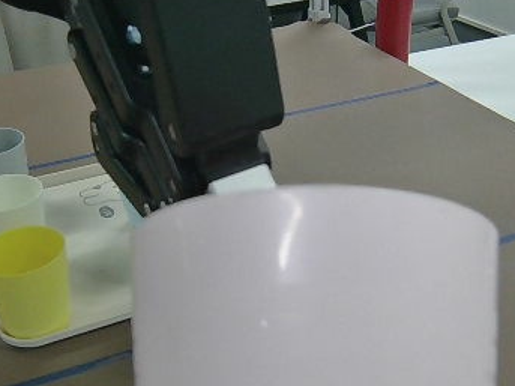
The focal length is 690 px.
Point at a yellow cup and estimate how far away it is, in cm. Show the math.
Pixel: (23, 263)
Edge pixels: (14, 231), (40, 335)
Span in pixels = sqrt((40 - 14)^2 + (335 - 231)^2) = 107 px
Actual span ≈ 9.7 cm
Distance from the camera = focal length * actual span / span in pixels = 690 * 9.7 / 107 = 62.6 cm
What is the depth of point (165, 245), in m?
0.155
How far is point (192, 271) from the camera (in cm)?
15.0
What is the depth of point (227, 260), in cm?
14.6
